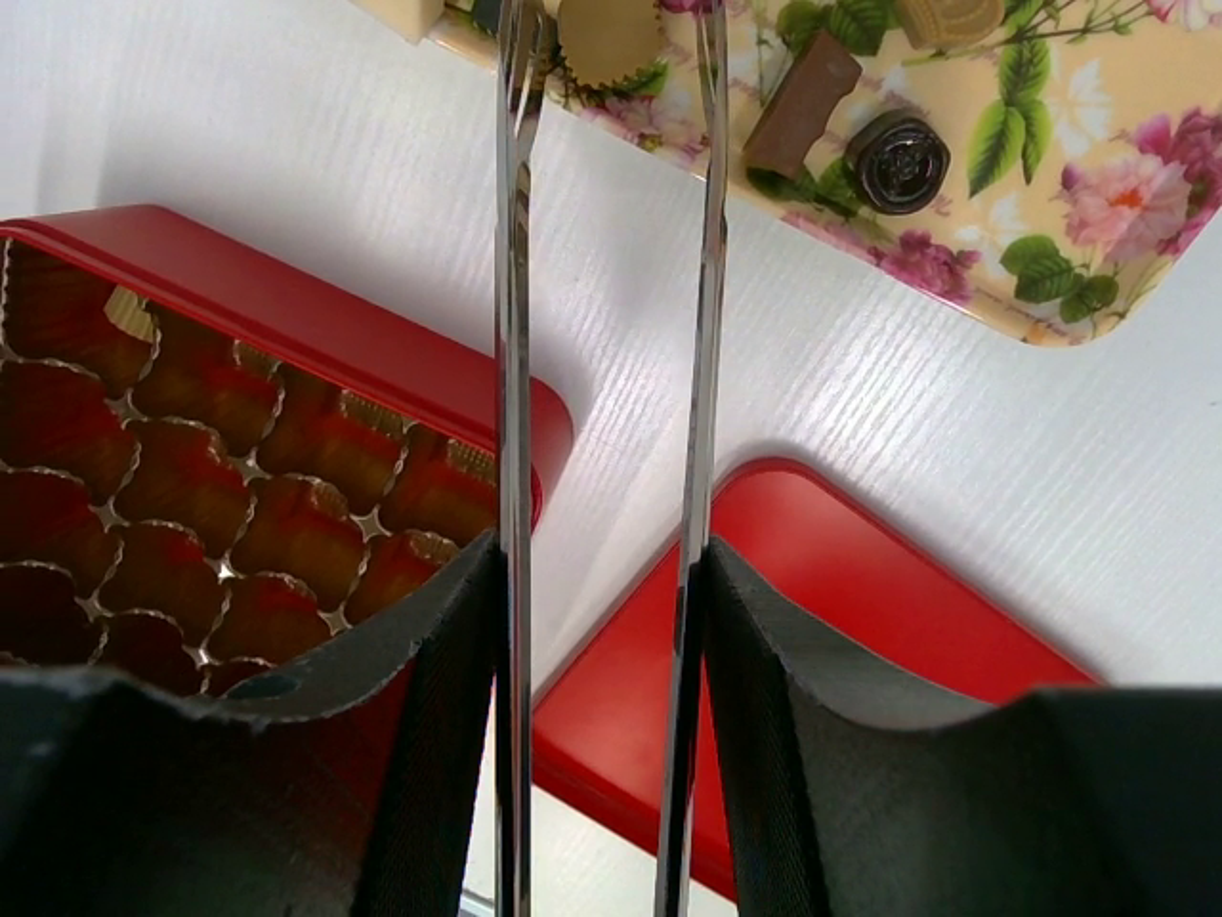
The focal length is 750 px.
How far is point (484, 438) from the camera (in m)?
0.214
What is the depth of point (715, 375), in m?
0.249
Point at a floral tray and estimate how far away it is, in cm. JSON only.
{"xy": [1079, 119], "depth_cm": 20.7}
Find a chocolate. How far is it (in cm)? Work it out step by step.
Location: (825, 75)
Endpoints: (776, 93), (826, 125)
Span in the image = √((826 − 776)² + (125 − 93)²) = 59 px
Physical span ≈ 1.6 cm
Depth = focal length × physical span / span in the image = 750 × 1.6 / 59 = 20.3 cm
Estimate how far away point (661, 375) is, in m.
0.256
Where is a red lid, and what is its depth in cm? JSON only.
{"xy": [816, 545], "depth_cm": 26.8}
